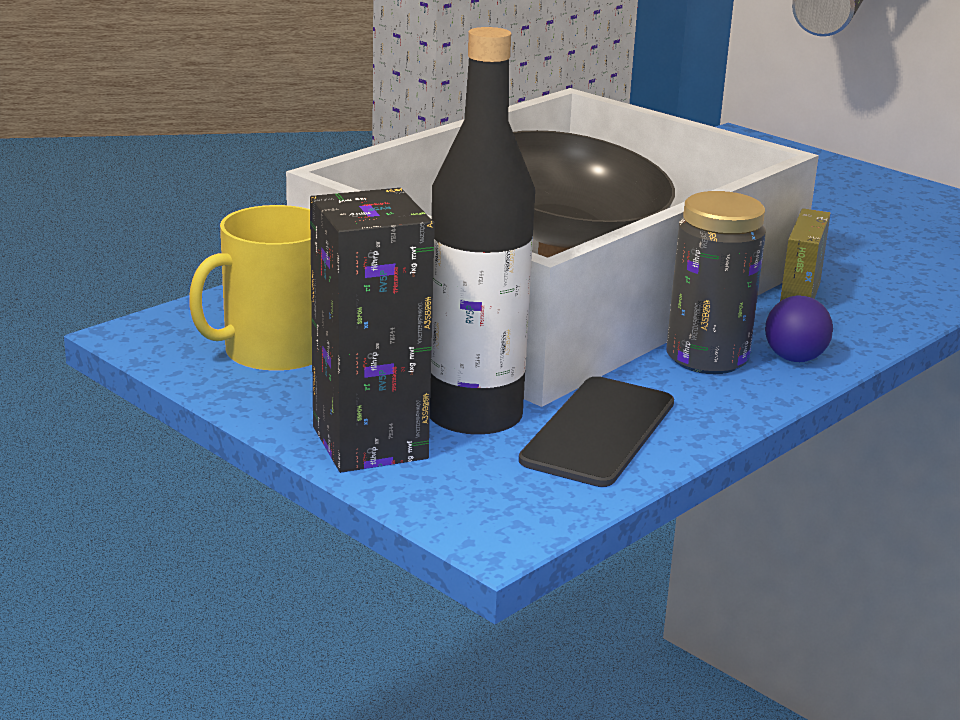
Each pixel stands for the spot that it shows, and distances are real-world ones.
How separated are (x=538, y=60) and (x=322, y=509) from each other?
1.710 meters

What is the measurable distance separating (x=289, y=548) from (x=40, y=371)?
83.0cm

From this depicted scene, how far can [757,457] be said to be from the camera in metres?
1.165

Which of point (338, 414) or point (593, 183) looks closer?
point (338, 414)

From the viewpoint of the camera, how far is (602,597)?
7.750ft

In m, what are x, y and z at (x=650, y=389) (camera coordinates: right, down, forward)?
(0.138, 0.024, 1.209)

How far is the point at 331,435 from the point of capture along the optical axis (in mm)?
1096

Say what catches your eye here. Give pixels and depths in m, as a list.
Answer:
- bottle (482, 255): 1.083 m
- phone (597, 431): 1.142 m

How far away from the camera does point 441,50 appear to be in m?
2.467

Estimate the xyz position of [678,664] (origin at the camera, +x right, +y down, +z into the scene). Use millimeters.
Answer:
(294, 451, 2216)

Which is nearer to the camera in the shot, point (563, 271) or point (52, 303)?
point (563, 271)

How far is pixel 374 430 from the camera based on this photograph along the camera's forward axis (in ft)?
3.552

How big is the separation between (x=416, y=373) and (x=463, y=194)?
132 millimetres

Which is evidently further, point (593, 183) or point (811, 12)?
point (811, 12)

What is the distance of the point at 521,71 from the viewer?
2628mm

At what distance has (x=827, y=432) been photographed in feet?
6.371

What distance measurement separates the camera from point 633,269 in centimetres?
123.0

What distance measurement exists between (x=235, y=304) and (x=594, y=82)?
1.687 m
